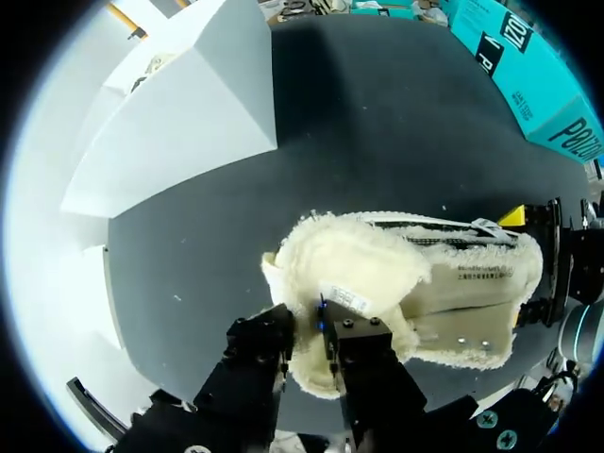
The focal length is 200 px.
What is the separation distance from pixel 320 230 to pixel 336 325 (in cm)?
4.7

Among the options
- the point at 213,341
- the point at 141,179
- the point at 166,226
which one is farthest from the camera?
the point at 166,226

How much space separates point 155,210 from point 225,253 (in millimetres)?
151

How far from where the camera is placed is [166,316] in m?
0.219

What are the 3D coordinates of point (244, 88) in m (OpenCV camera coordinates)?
(-0.048, -0.110, 0.117)

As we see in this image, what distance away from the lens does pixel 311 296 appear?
10.2 centimetres

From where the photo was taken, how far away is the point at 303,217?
0.187 meters

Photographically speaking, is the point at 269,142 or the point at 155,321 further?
the point at 155,321

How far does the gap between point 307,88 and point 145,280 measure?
362 millimetres

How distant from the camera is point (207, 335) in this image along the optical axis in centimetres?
20.2

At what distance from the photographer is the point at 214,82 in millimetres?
84

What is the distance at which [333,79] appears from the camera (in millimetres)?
193

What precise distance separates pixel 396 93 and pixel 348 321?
0.240m

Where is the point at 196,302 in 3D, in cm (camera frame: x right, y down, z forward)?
(-13.6, 8.6, 20.7)

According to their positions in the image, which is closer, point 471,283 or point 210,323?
point 471,283

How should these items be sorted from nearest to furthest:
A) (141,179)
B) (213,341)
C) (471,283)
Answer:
(471,283) < (141,179) < (213,341)

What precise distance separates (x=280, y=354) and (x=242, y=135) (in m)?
0.163

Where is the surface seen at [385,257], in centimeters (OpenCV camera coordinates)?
(3.9, 1.2, 9.5)

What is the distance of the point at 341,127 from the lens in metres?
0.187

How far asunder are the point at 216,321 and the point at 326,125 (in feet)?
0.828

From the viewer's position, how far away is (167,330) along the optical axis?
8.60 inches

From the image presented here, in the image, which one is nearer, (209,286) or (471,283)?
(471,283)

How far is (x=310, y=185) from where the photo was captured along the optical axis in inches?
7.41
